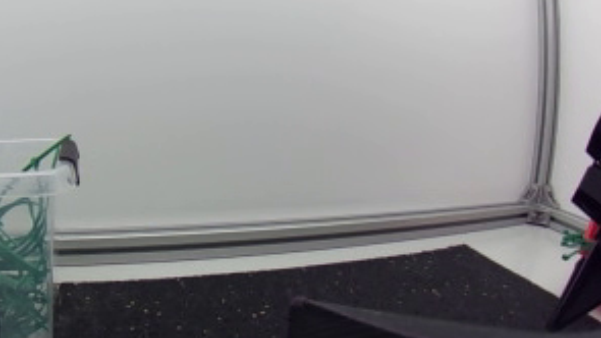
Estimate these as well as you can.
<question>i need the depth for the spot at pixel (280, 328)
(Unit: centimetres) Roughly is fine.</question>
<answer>43 centimetres.</answer>
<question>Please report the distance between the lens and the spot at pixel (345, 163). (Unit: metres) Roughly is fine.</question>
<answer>0.74 metres.</answer>
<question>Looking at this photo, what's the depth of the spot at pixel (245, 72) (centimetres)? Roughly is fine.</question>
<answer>64 centimetres.</answer>
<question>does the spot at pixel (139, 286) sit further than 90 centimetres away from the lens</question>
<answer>No.</answer>
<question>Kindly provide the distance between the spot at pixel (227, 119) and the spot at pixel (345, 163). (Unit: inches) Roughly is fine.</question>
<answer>8 inches.</answer>
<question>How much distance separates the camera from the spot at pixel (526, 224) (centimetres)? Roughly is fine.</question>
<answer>94 centimetres.</answer>
